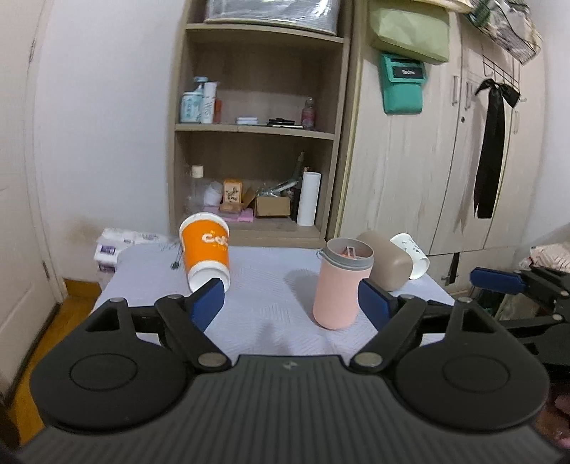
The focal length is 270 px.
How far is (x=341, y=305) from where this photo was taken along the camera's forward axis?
310 millimetres

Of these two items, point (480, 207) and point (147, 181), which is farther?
point (147, 181)

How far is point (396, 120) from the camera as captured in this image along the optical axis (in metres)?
0.685

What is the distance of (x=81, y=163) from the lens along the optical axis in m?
0.923

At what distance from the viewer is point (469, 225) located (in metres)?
0.882

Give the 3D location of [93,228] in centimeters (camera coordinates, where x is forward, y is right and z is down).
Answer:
(104.3, -95.2, 3.9)

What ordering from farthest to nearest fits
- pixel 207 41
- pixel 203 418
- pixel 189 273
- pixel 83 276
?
pixel 83 276 > pixel 207 41 > pixel 189 273 > pixel 203 418

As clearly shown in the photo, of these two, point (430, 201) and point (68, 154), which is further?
point (68, 154)

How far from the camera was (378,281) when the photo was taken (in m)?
0.416

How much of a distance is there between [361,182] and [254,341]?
1.866ft

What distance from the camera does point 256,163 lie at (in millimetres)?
997

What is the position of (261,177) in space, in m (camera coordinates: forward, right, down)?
(1.019, -0.103, -0.168)

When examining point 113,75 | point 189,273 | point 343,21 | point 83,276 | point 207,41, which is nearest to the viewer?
point 189,273

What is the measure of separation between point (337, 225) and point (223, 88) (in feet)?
2.106

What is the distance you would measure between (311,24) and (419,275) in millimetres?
693

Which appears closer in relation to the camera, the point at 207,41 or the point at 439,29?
the point at 439,29

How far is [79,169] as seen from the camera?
36.59 inches

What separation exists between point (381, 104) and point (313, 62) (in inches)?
15.46

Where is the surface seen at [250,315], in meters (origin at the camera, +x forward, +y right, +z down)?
(0.341, -0.051, 0.127)

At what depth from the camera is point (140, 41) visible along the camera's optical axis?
79.6 centimetres

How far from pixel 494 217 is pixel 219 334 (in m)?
1.185

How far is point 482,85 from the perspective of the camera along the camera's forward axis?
626 millimetres

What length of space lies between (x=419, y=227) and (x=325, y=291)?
2.157ft
